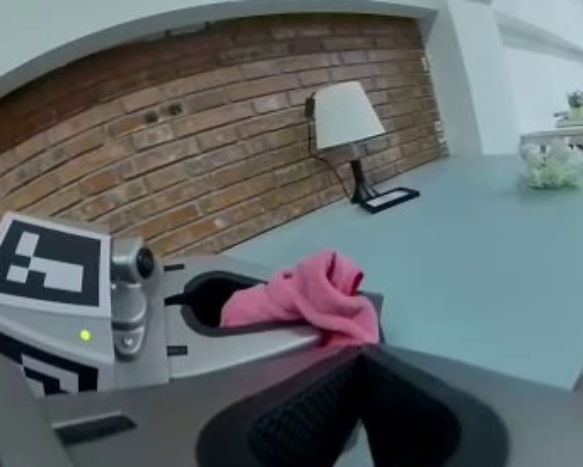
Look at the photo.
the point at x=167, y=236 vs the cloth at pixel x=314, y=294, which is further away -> the point at x=167, y=236
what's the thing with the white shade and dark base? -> a lamp
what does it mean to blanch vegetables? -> boil briefly, then chill in ice water
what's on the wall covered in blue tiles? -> the wall is brick, not blue tiles
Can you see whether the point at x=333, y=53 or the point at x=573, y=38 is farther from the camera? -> the point at x=573, y=38
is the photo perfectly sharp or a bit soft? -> it's a bit soft and low-res, though the scene is bright enough to make things out.
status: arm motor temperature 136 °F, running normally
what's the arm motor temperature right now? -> 136 °F
